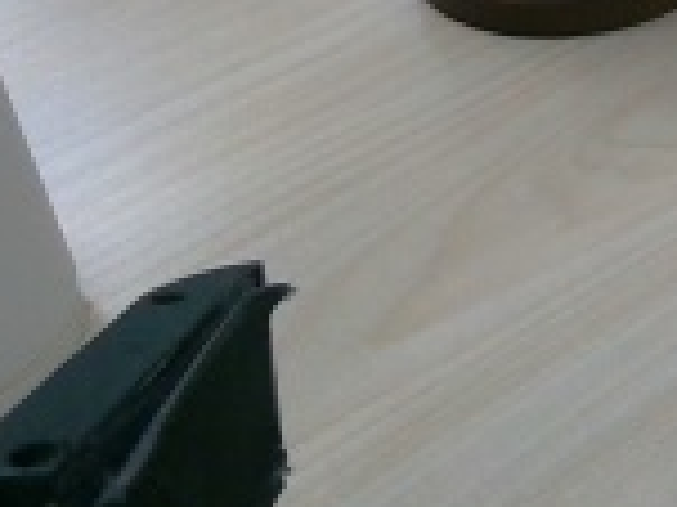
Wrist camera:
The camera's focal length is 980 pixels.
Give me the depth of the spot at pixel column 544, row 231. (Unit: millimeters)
about 229 millimeters
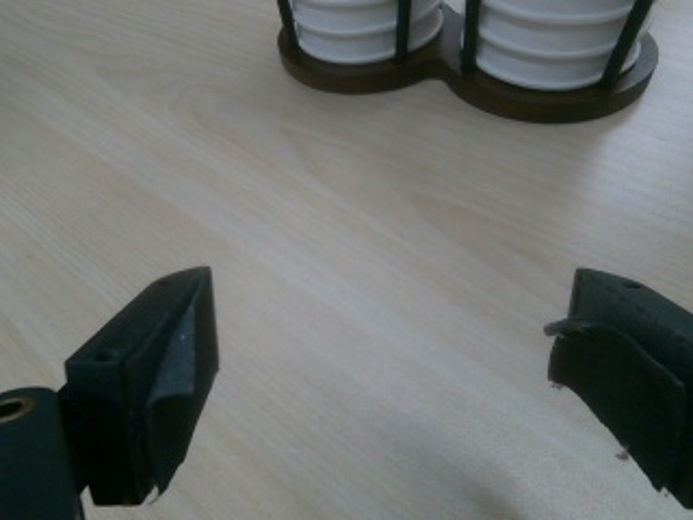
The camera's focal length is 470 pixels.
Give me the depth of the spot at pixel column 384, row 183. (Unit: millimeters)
about 215 millimeters
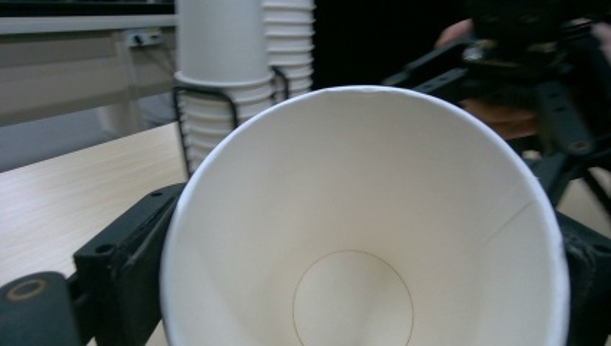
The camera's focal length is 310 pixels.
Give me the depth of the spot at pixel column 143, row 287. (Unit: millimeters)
about 67 millimeters
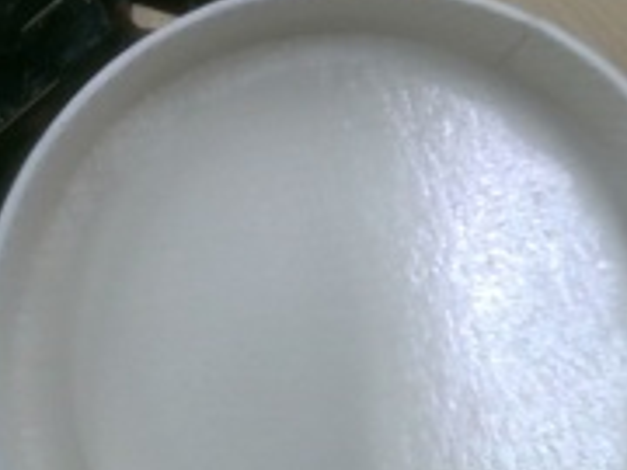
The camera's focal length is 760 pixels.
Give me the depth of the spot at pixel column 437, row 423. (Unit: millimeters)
about 75 millimeters
